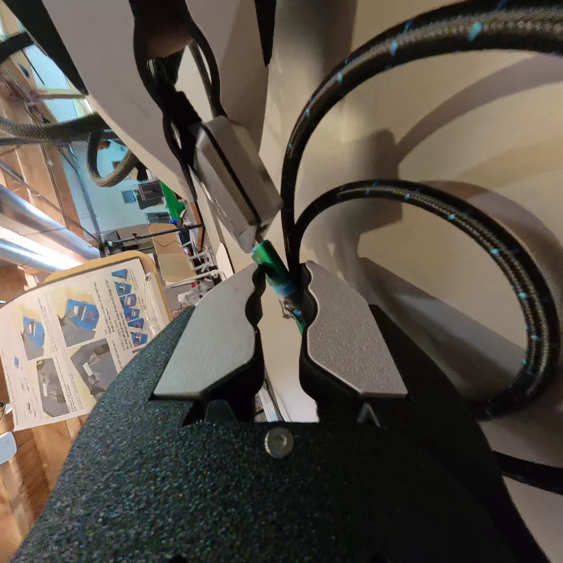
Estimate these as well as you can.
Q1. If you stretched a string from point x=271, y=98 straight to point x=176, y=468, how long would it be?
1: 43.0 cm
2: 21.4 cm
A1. 2

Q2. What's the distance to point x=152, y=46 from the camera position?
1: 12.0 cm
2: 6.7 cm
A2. 1

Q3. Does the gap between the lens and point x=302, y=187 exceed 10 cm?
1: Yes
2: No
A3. 1

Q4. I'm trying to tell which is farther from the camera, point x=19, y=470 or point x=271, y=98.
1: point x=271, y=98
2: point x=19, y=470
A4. 2

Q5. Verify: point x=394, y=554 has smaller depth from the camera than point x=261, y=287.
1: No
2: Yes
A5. 2

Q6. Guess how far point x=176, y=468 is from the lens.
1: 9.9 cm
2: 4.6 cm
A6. 2

